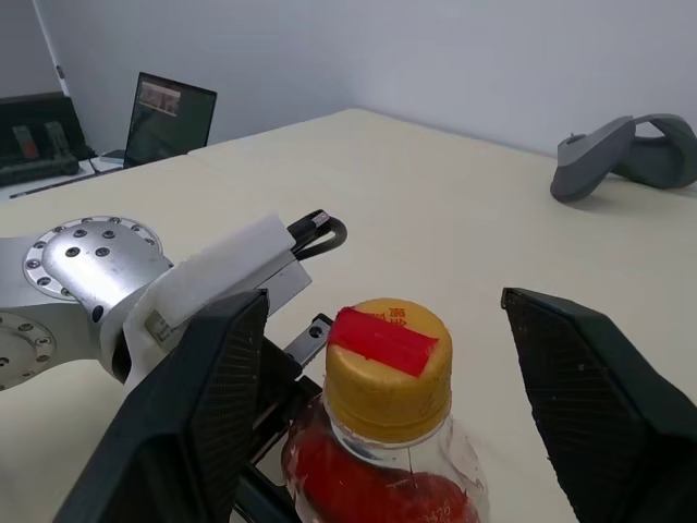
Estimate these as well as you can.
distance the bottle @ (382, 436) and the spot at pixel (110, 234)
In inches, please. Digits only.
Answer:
7.0
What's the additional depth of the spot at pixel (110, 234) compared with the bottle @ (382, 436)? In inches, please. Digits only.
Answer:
4.6
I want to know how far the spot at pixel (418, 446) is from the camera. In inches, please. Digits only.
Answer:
4.0
